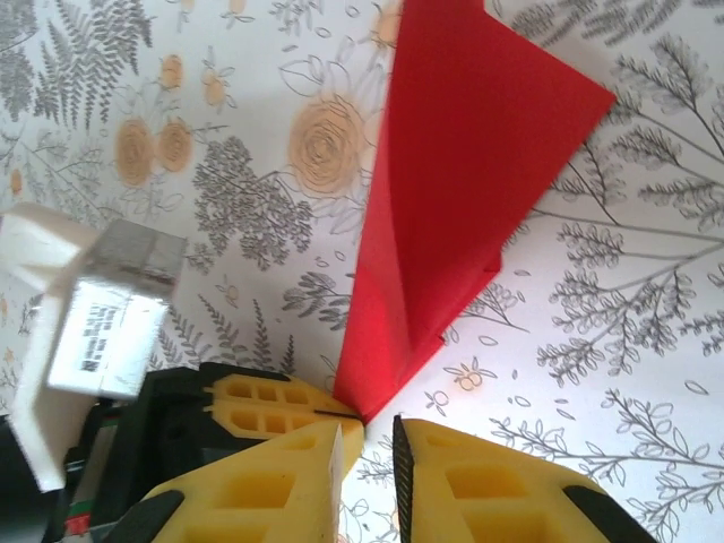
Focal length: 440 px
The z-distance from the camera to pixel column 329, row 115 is 7 in.
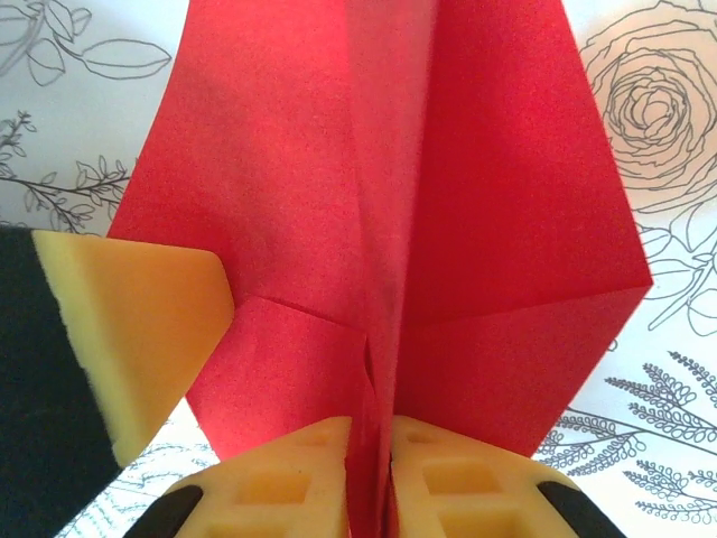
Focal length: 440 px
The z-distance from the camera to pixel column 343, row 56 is 3 in.
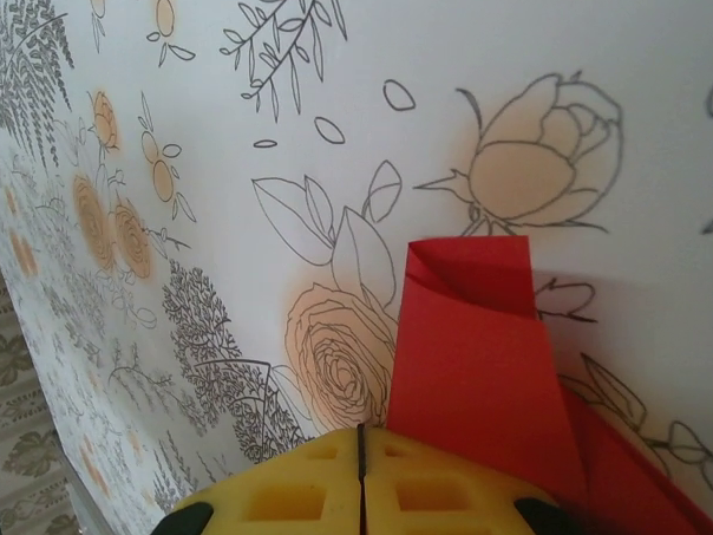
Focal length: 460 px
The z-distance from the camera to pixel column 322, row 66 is 3 in.
